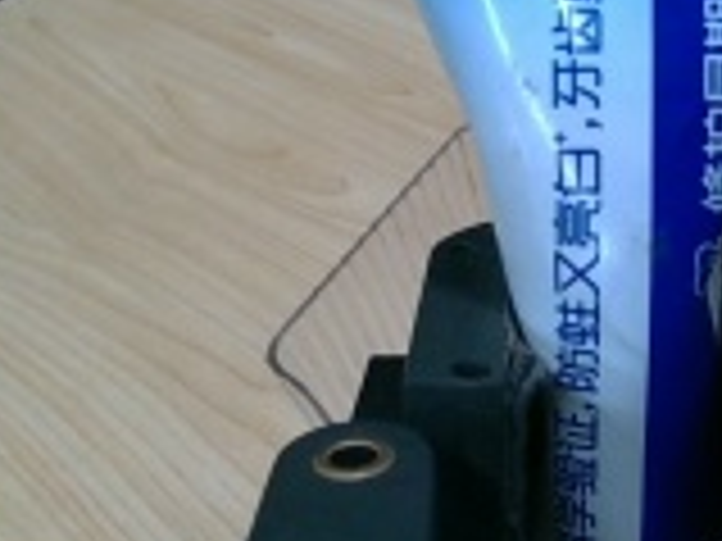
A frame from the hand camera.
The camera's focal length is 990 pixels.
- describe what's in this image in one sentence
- A close-up wrist-camera view of dark gripper parts next to a shiny blue and white package with Chinese text, over a light wood-grain surface.
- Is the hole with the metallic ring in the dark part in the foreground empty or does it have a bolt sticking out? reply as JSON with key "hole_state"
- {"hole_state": "empty"}
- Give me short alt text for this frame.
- Dark gripper beside a blue-and-white package
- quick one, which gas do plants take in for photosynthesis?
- Carbon dioxide
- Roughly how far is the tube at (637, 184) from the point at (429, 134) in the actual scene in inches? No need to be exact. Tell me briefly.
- About 15 in apart.
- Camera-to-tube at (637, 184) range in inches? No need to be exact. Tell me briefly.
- Maybe 3 in.
